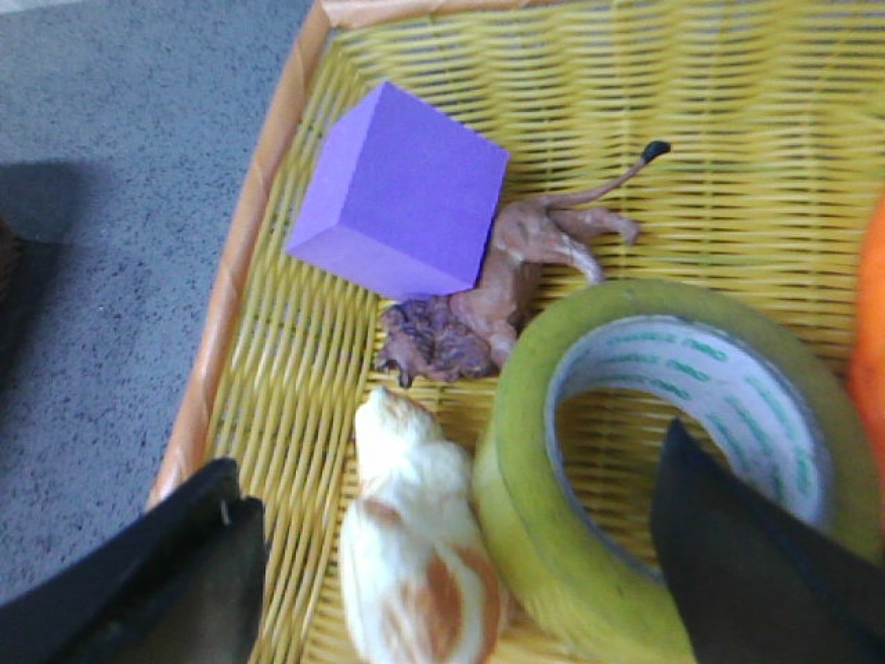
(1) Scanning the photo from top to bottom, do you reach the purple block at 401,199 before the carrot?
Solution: Yes
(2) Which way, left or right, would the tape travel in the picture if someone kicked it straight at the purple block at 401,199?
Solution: Left
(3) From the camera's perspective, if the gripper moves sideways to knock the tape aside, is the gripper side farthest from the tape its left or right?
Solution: Left
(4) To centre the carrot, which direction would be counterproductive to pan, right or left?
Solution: Left
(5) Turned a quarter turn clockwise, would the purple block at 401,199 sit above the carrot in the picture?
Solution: Yes
